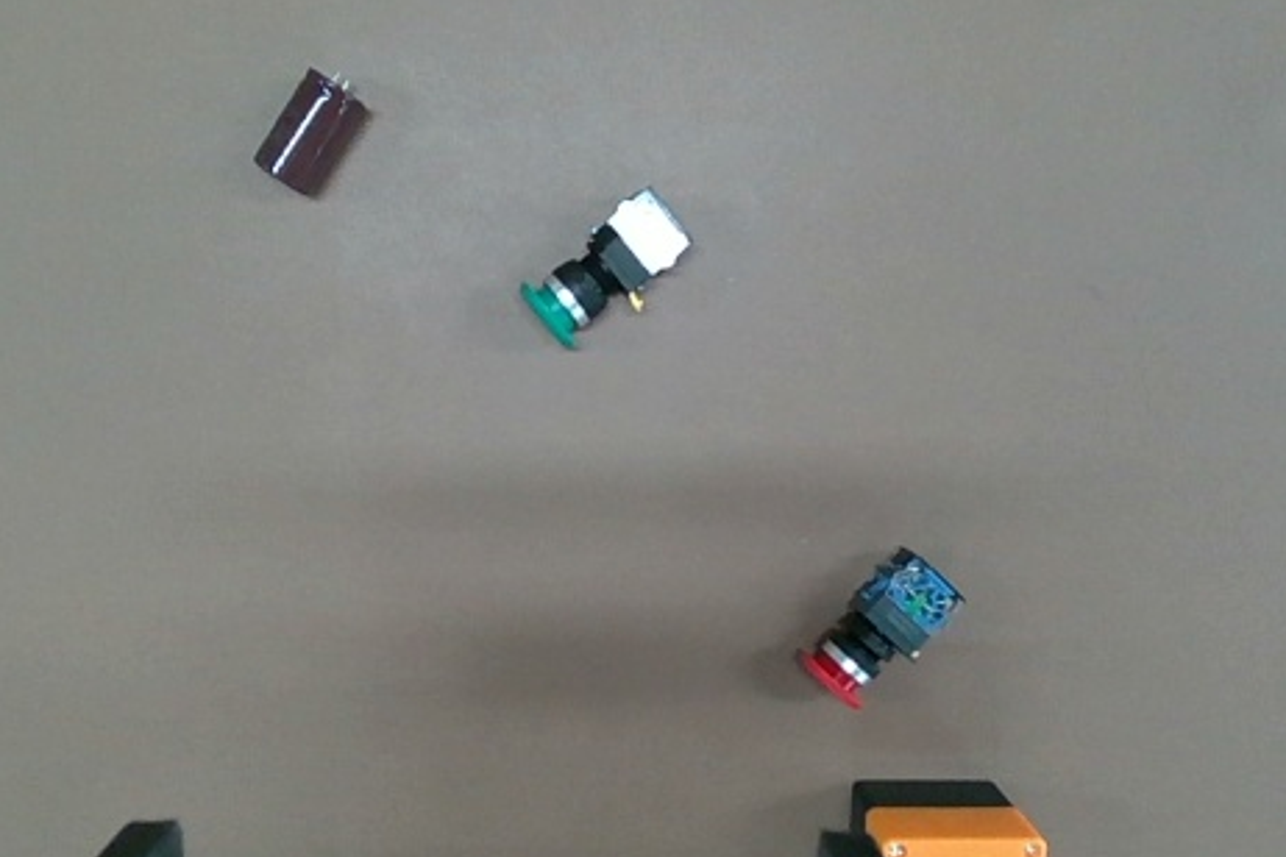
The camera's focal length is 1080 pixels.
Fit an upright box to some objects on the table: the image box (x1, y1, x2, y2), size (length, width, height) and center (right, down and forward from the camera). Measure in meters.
dark cylindrical capacitor: [256, 70, 367, 198], [0.052, 0.031, 0.025], [-0.153, -0.137, 0.499] m

